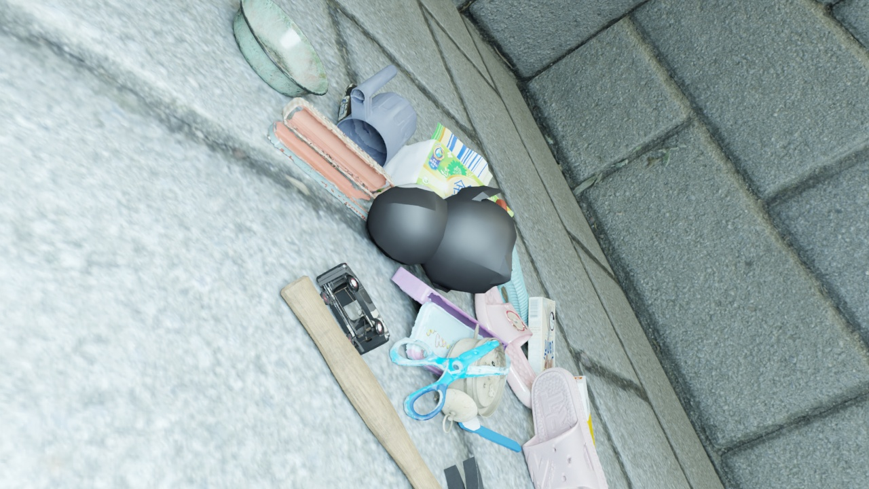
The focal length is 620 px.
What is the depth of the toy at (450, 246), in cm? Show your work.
Edge pixels: (368, 234), (516, 234)
Actual span across the view ≈ 18.9 cm
Apparent span = 516 − 368 = 148 px
Distance = focal length × actual span / apparent span = 620 × 18.9 / 148 = 79.2 cm
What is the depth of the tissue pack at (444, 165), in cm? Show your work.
Edge pixels: (394, 184), (460, 141)
Actual span across the view ≈ 11.9 cm
Apparent span = √((460 − 394)² + (184 − 141)²) = 79 px
Distance = focal length × actual span / apparent span = 620 × 11.9 / 79 = 93.4 cm
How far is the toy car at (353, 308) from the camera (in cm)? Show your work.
Edge pixels: (328, 270), (378, 346)
Actual span across the view ≈ 9.3 cm
Apparent span = √((378 − 328)² + (346 − 270)²) = 91 px
Distance = focal length × actual span / apparent span = 620 × 9.3 / 91 = 63.4 cm
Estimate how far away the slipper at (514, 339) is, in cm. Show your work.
Edge pixels: (476, 294), (531, 407)
Actual span across the view ≈ 19.9 cm
Apparent span = √((531 − 476)² + (407 − 294)²) = 126 px
Distance = focal length × actual span / apparent span = 620 × 19.9 / 126 = 97.9 cm
